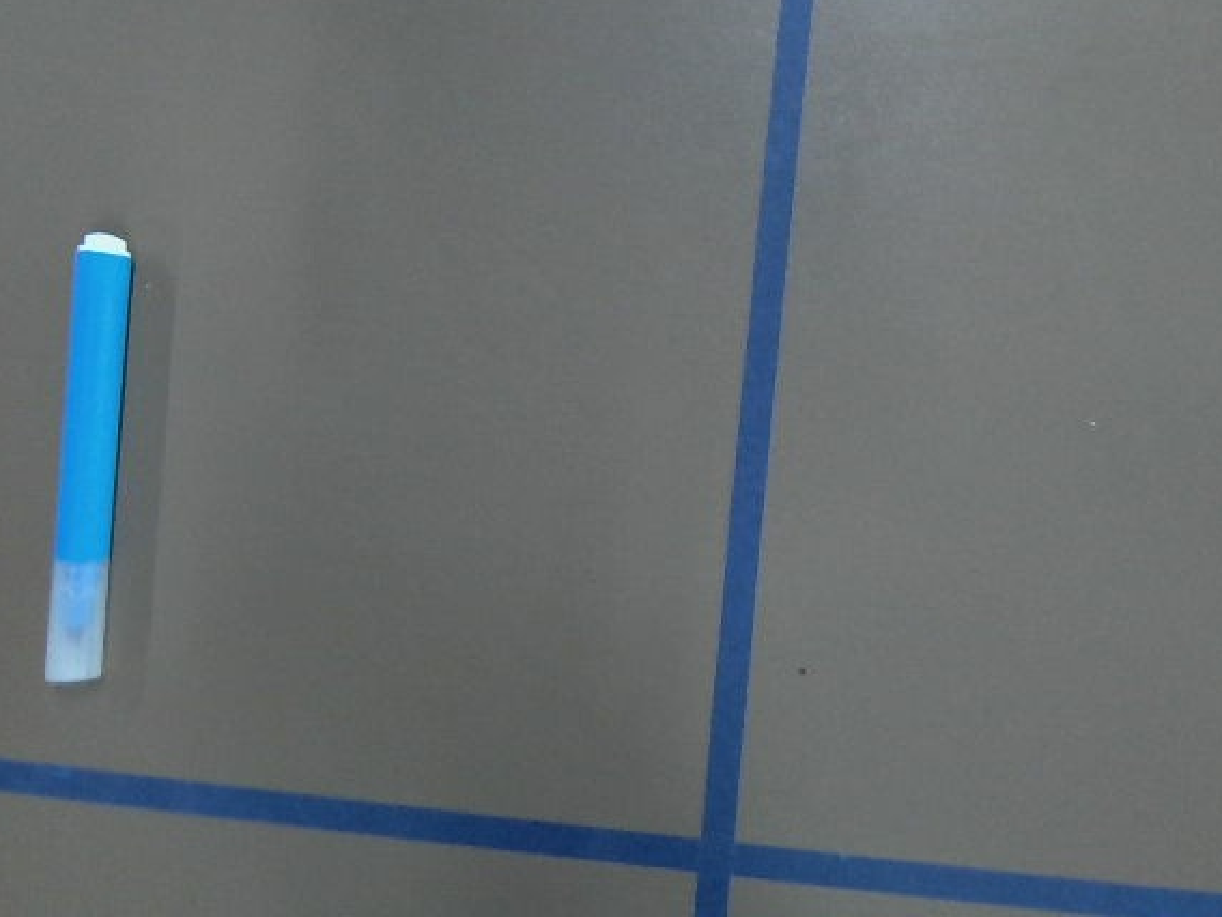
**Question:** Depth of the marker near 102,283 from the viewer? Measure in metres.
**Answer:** The camera is 0.297 metres from the marker near 102,283.

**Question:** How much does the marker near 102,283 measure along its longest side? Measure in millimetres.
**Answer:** Probably 135 millimetres.

